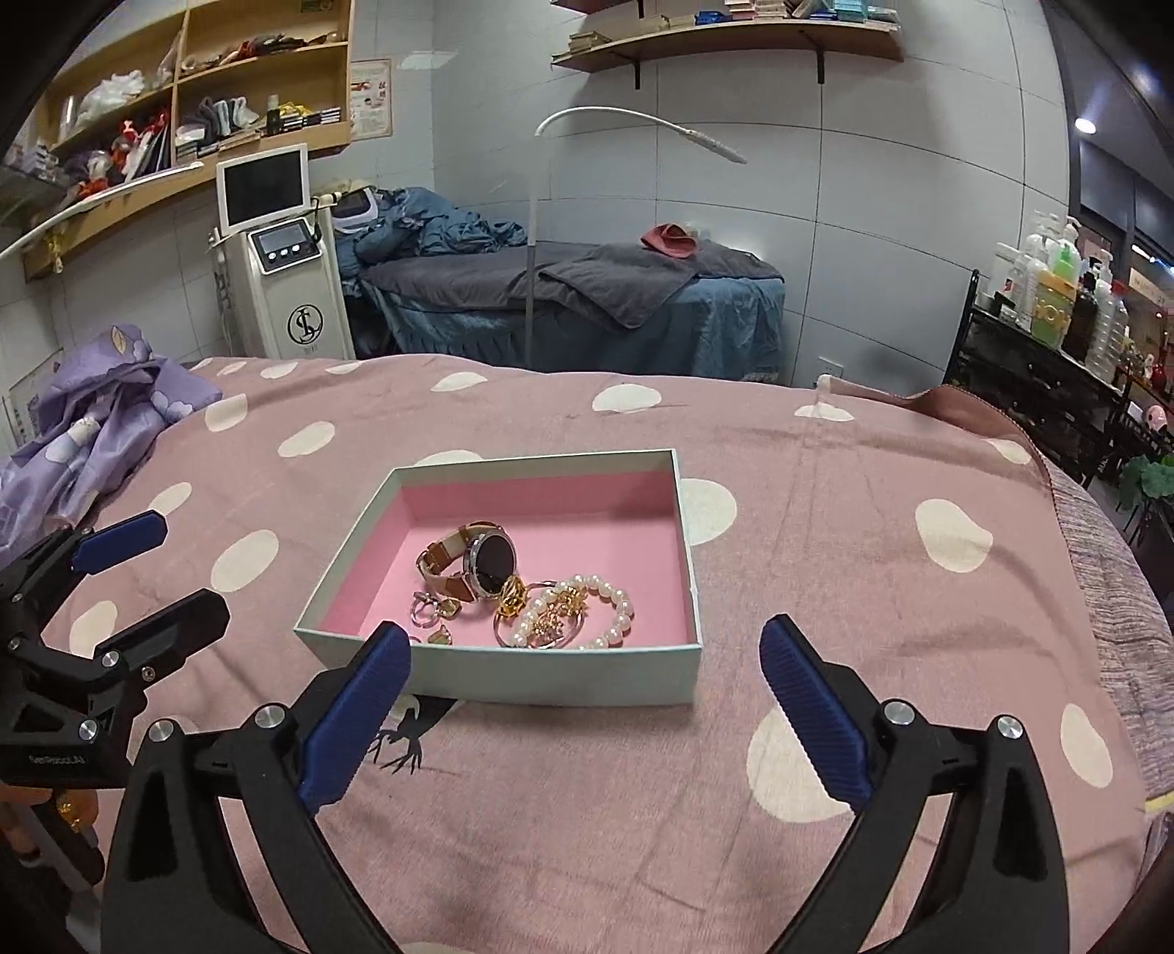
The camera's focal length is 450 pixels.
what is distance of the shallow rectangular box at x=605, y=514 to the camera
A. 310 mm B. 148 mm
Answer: A
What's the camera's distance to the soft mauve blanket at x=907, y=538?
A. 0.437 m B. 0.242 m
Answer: B
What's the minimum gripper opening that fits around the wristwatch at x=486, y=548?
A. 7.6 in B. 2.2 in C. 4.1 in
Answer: B
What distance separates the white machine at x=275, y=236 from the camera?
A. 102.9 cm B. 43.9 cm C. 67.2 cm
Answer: A
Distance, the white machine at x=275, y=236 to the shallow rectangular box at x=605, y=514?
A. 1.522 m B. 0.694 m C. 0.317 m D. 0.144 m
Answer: A
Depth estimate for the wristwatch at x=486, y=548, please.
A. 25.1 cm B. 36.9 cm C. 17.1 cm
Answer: A
